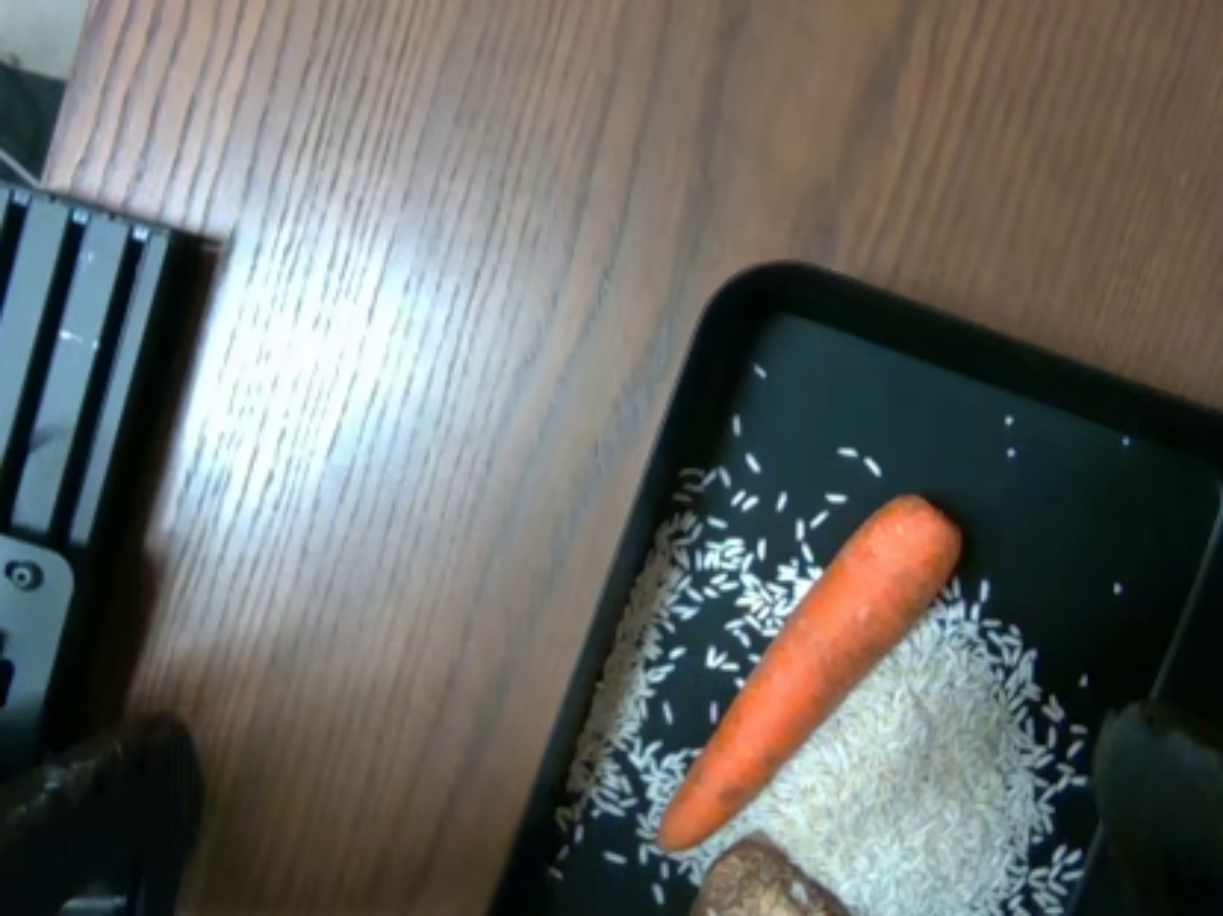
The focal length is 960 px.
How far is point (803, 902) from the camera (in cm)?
29.0
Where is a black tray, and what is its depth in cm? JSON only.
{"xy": [1150, 511], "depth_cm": 29.8}
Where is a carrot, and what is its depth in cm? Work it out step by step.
Location: (867, 599)
Edge pixels: (666, 850), (937, 512)
Span in pixels = √((937 − 666)² + (850 − 512)²) = 433 px
Real span ≈ 13.6 cm
Distance = focal length × real span ÷ span in pixels = 960 × 13.6 ÷ 433 = 30.2 cm
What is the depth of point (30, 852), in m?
0.070
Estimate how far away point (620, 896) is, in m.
0.312
